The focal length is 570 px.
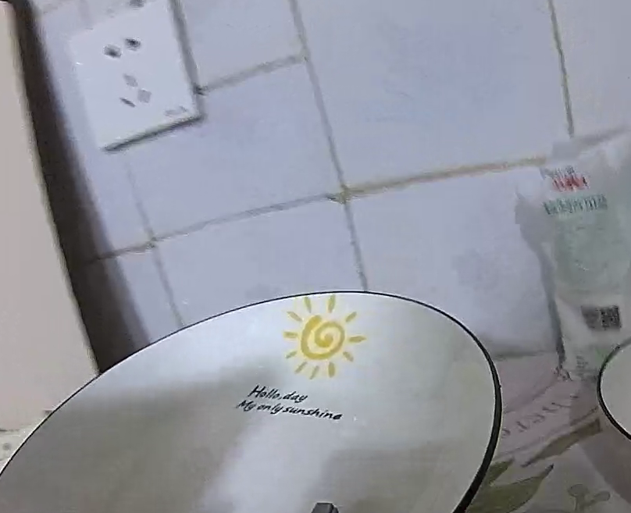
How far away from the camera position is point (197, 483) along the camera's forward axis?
0.661 ft

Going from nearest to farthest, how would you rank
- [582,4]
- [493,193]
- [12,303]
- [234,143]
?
1. [582,4]
2. [493,193]
3. [234,143]
4. [12,303]

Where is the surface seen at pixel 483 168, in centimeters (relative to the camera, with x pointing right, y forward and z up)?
(10.5, 36.0, 5.9)

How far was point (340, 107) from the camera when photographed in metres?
0.371

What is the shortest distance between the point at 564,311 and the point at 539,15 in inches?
7.38

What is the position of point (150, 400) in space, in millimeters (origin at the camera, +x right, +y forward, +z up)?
(-73, 241, -59)

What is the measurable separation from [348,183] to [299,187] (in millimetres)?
34

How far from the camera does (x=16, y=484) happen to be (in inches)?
7.61

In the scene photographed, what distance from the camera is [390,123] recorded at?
1.202 ft

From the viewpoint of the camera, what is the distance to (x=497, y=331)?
1.293 ft

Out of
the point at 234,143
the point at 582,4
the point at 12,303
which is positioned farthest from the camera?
the point at 12,303

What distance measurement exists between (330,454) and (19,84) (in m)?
0.363

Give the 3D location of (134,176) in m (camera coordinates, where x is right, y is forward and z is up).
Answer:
(-0.135, 0.422, 0.064)

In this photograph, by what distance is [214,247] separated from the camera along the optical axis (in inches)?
16.82

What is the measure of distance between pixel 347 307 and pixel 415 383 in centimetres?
5.4

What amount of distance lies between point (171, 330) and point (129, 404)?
8.94 inches

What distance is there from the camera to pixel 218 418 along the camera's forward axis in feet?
0.754

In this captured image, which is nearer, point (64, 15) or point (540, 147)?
point (540, 147)

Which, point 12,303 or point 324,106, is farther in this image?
point 12,303

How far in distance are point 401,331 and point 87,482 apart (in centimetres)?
13.6

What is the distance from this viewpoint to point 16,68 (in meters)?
0.384

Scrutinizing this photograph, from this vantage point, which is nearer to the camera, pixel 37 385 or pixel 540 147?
pixel 540 147

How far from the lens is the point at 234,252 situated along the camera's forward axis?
425 millimetres
